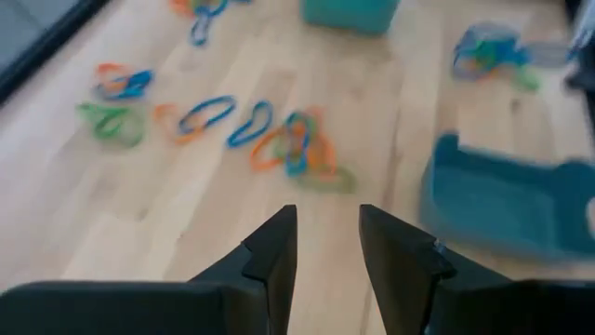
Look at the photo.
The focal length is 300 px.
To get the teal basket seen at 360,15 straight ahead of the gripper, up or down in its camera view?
up

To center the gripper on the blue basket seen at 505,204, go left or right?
right

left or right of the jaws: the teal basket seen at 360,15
right

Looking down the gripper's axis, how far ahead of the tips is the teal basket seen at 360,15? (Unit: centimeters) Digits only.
37.6

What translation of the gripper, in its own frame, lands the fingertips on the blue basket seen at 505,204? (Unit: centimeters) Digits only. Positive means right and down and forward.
[20.6, 8.6, 18.9]

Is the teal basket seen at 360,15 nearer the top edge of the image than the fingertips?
yes

